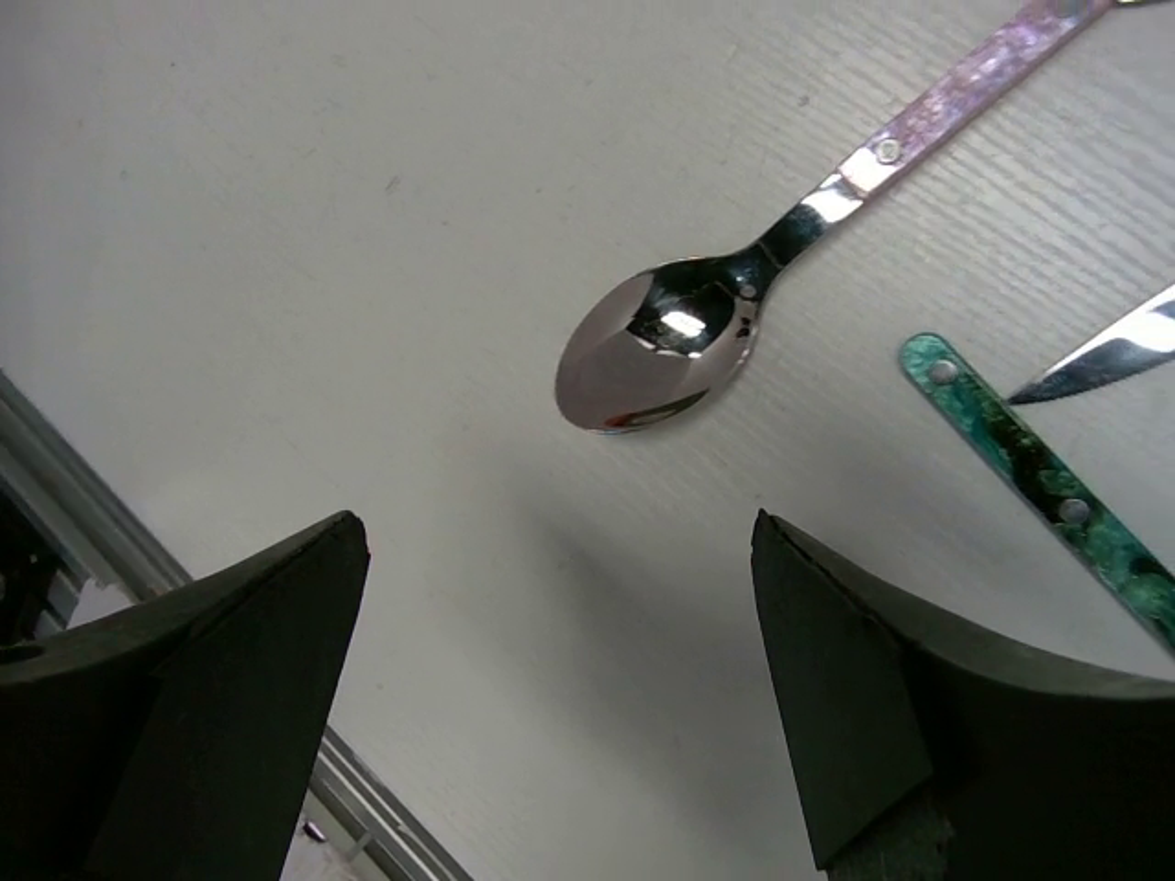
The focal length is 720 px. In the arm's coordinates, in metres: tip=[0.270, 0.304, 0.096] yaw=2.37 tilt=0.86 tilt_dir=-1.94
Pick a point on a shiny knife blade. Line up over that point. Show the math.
Shiny knife blade: pixel (1135, 344)
Where the gripper would land: (678, 477)
Error right in the image ≈ 0.114 m
Error up in the image ≈ 0.040 m
Image right, in the arm's axes = (cos(yaw), sin(yaw)) = (cos(2.37), sin(2.37)) = (-0.717, 0.697)
Image up, in the arm's axes = (-sin(yaw), cos(yaw)) = (-0.697, -0.717)
Move = error right * image right + error up * image up = 0.114 * (-0.717, 0.697) + 0.040 * (-0.697, -0.717) = (-0.110, 0.051) m
Target = tip + move = (0.270, 0.304) + (-0.110, 0.051) = (0.160, 0.355) m
Length of the move = sqrt((-0.110)^2 + 0.051^2) = 0.121 m
Lined up to begin with (within 0.02 m)? 0.121 >= 0.02, so no
